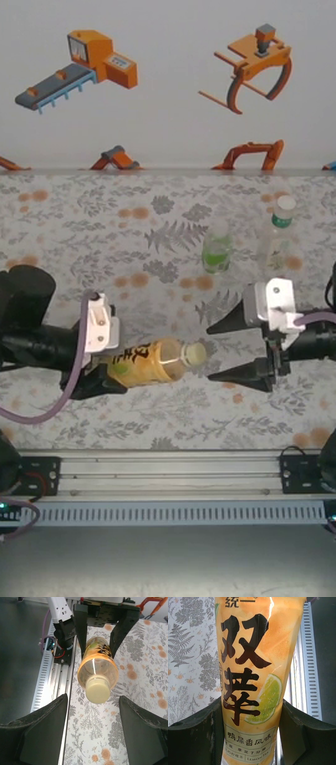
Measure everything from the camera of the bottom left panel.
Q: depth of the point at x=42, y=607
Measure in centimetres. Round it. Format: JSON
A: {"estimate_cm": 71}
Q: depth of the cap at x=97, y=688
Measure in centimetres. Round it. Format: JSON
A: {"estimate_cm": 16}
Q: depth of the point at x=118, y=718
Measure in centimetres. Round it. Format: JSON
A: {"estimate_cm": 51}
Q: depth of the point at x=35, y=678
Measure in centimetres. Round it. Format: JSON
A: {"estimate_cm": 55}
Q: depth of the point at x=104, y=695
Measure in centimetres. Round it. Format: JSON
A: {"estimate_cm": 16}
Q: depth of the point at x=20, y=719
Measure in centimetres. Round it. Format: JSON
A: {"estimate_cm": 9}
